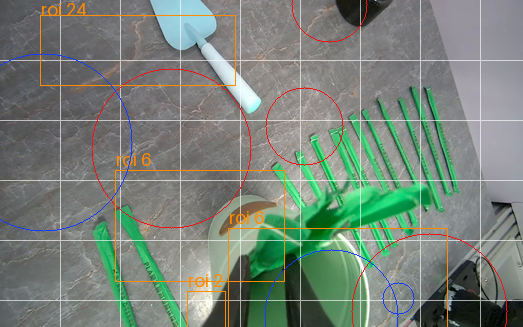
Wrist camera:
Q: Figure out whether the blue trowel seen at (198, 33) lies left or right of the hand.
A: Left, I think.
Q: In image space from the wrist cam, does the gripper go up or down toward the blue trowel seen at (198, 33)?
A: Shift up.
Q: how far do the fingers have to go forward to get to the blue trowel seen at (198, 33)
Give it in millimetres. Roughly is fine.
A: About 232mm along the axis.
